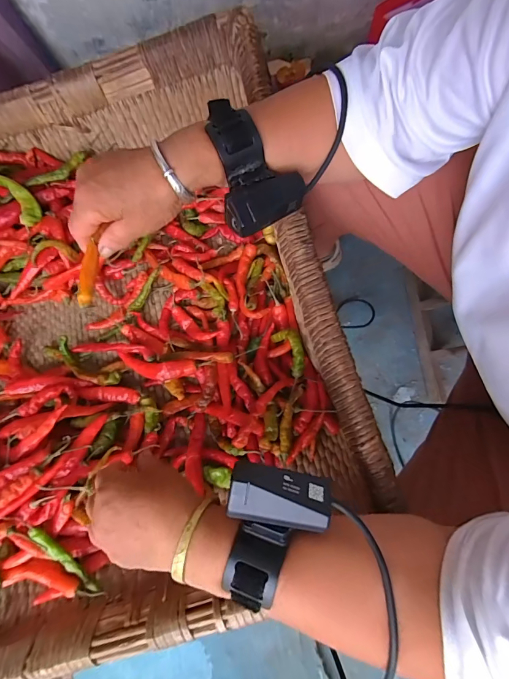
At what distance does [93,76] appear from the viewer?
1.294 ft

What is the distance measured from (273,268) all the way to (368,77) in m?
0.220

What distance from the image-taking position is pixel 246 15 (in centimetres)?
34.8

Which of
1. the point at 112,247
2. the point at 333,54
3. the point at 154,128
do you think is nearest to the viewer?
the point at 112,247

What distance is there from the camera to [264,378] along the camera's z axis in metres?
0.395

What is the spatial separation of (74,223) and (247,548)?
271 millimetres

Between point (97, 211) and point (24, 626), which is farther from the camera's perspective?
point (24, 626)

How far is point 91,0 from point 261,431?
2.326 ft

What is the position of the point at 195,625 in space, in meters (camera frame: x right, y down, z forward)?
(-0.047, 0.235, 0.306)

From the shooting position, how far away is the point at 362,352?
2.414ft

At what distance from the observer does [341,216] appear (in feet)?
1.352

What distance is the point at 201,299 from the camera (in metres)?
0.440

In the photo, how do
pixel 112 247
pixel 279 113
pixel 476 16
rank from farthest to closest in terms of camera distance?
pixel 112 247 → pixel 279 113 → pixel 476 16

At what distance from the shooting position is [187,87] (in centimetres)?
41.0

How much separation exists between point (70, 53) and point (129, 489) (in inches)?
29.05

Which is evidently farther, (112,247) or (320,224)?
(320,224)

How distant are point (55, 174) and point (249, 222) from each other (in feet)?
1.009

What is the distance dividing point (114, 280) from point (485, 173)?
42.3 cm

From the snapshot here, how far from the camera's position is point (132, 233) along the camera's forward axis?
0.947 feet

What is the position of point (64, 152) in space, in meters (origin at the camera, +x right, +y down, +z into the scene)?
(-0.246, -0.245, 0.464)

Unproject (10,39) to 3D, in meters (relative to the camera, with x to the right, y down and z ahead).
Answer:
(-0.380, -0.473, 0.556)

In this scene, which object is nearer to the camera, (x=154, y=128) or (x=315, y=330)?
(x=315, y=330)

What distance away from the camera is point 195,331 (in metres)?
0.421
